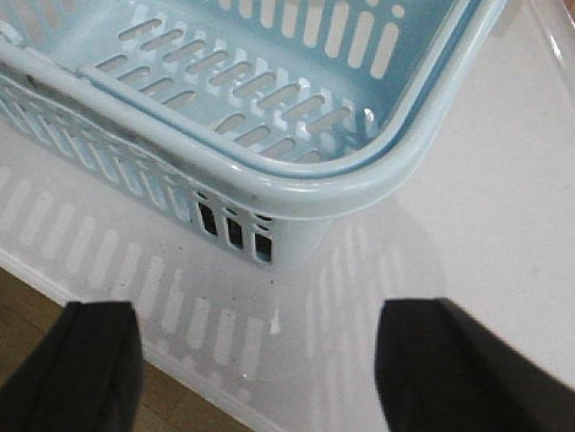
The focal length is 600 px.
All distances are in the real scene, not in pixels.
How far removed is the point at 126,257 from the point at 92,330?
31.5cm

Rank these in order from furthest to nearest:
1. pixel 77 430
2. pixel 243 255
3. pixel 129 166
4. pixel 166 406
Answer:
1. pixel 166 406
2. pixel 243 255
3. pixel 129 166
4. pixel 77 430

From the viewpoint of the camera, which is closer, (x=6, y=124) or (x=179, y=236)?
(x=179, y=236)

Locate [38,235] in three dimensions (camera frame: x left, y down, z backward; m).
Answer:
(0.172, 0.013, -0.409)

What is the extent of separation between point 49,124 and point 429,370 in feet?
1.114

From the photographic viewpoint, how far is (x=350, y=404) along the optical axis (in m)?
0.380

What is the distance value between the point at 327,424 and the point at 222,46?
0.959ft

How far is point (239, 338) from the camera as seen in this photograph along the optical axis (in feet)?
1.281

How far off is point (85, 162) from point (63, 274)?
0.077 metres

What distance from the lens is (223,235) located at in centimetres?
37.5

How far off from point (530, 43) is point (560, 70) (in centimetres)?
3.4

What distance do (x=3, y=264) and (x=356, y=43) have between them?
0.293m

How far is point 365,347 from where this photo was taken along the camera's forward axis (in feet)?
1.295

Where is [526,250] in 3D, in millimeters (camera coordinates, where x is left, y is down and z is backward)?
(-163, 23, -431)

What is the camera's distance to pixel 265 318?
1.303ft

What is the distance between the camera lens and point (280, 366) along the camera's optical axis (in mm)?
385

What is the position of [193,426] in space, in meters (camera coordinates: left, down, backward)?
(0.170, 0.375, -1.099)

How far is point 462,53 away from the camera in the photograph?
0.864ft

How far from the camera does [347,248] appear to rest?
422 millimetres

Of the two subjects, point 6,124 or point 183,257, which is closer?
point 183,257

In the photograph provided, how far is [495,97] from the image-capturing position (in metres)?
0.486

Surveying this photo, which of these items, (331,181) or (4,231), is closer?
(331,181)

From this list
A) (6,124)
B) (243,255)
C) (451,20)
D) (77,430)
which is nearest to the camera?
(77,430)
